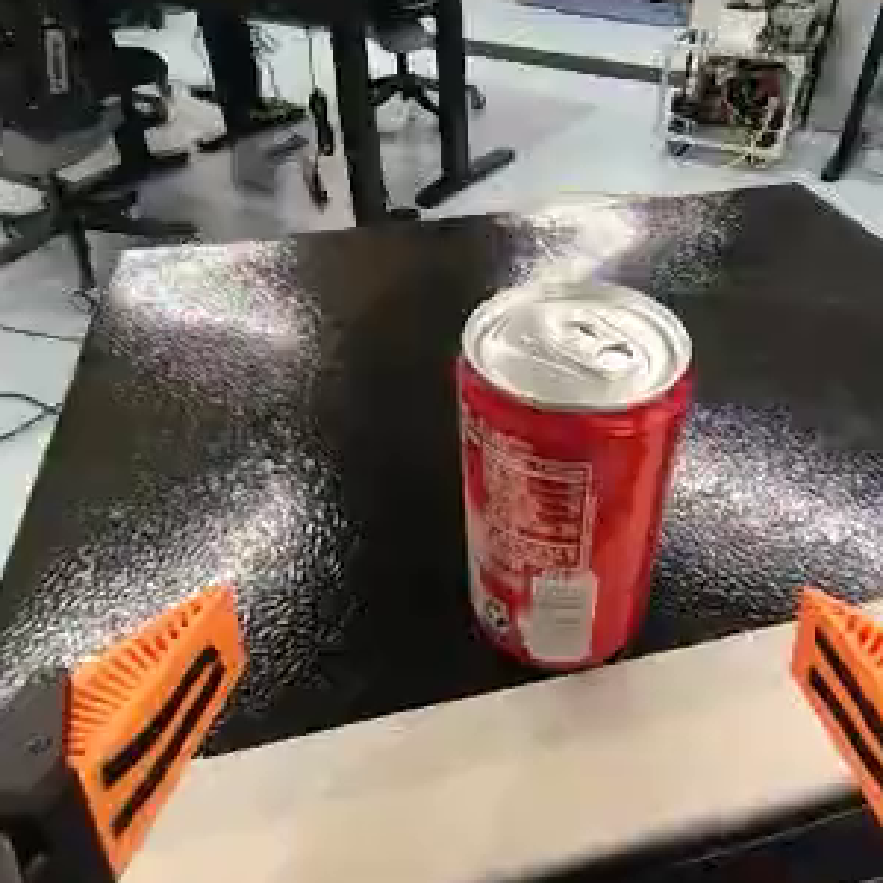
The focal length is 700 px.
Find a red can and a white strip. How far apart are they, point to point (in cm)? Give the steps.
Red can: pixel (575, 369), depth ≈ 16.1 cm
White strip: pixel (304, 840), depth ≈ 17.9 cm
Gap in the image plane ≈ 13.6 cm
Depth gap = 17.9 − 16.1 = 1.8 cm
Straight-line distance = √(gap in the image plane² + depth gap²) = √(13.6² + 1.8²) = 13.7 cm
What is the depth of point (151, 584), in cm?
23.9
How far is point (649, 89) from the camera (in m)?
3.47
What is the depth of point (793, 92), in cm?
249.1
